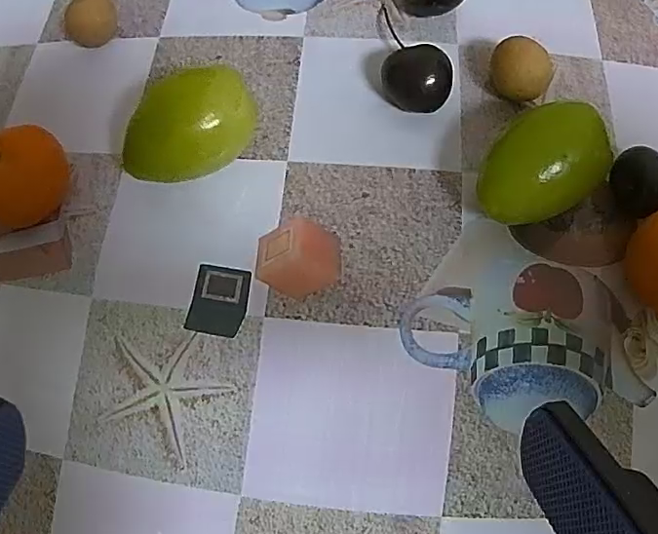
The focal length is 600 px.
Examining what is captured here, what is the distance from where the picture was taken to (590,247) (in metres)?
0.207

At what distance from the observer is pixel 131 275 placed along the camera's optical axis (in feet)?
0.697

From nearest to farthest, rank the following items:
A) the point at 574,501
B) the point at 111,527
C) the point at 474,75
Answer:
the point at 574,501 → the point at 111,527 → the point at 474,75

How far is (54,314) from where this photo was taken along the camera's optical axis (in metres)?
0.209

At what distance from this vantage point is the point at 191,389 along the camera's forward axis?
19.8cm

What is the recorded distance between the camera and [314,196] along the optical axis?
8.63 inches

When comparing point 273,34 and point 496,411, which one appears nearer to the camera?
point 496,411

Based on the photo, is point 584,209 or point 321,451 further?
point 584,209

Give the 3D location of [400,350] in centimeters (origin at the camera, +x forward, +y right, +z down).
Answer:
(19.8, 2.4, 2.8)

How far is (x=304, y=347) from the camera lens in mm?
201

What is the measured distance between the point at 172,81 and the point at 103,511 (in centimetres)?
15.4

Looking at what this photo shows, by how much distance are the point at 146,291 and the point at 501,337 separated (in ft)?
0.414

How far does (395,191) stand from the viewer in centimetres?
21.8

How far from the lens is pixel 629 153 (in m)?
0.199

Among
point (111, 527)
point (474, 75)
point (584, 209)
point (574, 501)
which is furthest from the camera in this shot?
point (474, 75)

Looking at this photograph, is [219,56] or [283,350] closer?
[283,350]

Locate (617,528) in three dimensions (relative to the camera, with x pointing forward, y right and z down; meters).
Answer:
(0.076, 0.044, 0.039)

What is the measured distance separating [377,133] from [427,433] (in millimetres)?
112

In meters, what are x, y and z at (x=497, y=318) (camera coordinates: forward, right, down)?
(0.200, 0.058, 0.018)

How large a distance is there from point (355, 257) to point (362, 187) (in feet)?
0.091

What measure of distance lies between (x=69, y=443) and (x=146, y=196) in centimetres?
9.9

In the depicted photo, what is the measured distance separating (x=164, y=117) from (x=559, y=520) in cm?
17.1

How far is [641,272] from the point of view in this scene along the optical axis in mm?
183
